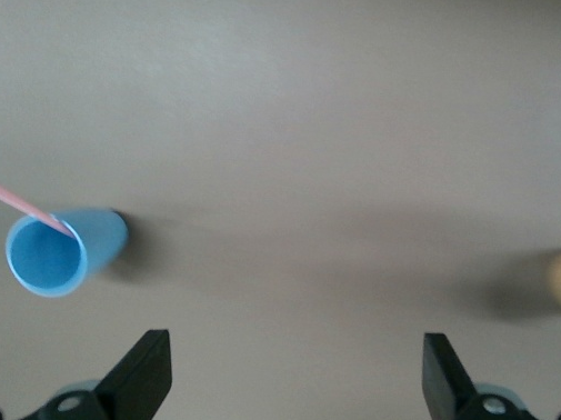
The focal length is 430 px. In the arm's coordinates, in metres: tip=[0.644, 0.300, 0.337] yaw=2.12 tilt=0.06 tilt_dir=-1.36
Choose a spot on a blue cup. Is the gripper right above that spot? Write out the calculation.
Blue cup: at (51, 262)
Where the gripper would land: (335, 210)
Error right in the picture ≈ -0.300 m
Error up in the picture ≈ -0.045 m
Picture right, in the arm's axes = (cos(yaw), sin(yaw)) = (cos(2.12), sin(2.12)) = (-0.522, 0.853)
Picture up, in the arm's axes = (-sin(yaw), cos(yaw)) = (-0.853, -0.522)
Move = error right × picture right + error up × picture up = -0.300 × (-0.522, 0.853) + (-0.045) × (-0.853, -0.522) = (0.195, -0.232) m
Target = tip + move = (0.644, 0.300) + (0.195, -0.232) = (0.839, 0.068) m
Distance to move = √(0.195² + (-0.232)²) = 0.303 m
Lined up (within 0.02 m)? 0.303 ≥ 0.02, so no
